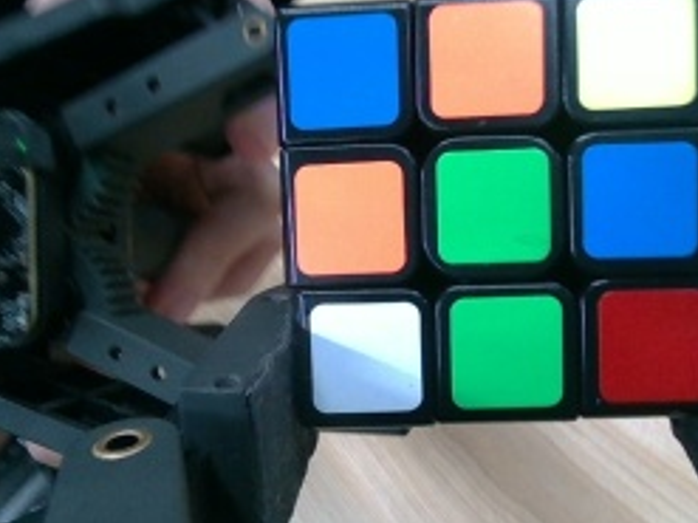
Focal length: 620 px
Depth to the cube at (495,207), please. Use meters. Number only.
0.078
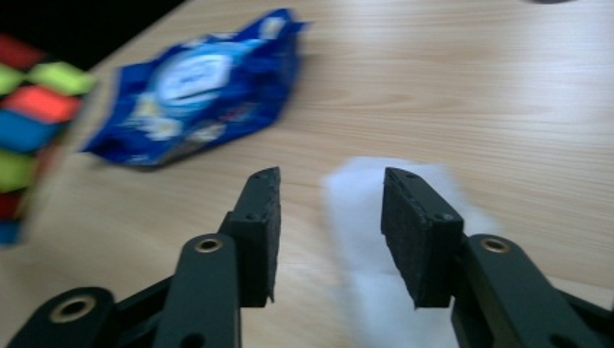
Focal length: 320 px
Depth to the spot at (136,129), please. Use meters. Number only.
0.274
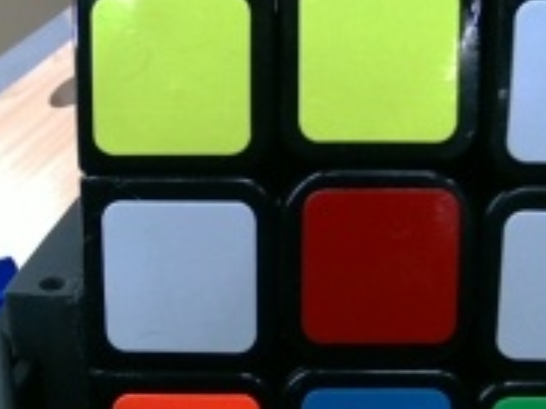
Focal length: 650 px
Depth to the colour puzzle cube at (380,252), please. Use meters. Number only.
0.067
